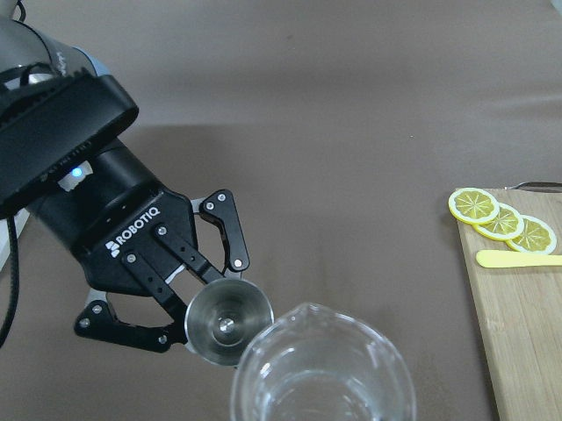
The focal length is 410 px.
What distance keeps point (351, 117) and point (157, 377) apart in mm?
463

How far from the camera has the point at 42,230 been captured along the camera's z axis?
0.545m

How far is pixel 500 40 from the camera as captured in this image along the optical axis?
75.5 centimetres

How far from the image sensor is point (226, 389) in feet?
1.344

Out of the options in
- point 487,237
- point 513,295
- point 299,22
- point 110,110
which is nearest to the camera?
point 110,110

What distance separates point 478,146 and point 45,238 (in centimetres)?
61.6

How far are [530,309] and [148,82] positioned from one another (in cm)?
68.2

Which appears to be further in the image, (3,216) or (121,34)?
(121,34)

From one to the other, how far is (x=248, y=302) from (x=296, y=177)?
34.6cm

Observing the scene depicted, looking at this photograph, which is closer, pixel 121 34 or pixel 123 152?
pixel 123 152

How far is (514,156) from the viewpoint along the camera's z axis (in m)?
0.577

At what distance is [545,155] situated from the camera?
0.575 meters

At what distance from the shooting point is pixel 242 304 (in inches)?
9.85

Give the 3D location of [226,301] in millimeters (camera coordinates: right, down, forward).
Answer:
(-34, 57, 249)

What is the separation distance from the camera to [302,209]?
54.3cm

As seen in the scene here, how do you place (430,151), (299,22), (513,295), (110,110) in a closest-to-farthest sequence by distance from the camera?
(110,110), (513,295), (430,151), (299,22)

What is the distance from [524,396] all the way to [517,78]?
53.2 cm

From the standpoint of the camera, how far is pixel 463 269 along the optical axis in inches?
18.68

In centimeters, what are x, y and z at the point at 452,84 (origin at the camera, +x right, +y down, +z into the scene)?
(28.7, -21.0, 68.4)

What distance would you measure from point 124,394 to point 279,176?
12.94 inches

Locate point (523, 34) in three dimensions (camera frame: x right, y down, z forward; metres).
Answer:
(0.457, -0.331, 0.764)

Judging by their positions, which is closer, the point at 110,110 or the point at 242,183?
the point at 110,110

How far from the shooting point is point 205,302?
24.4cm
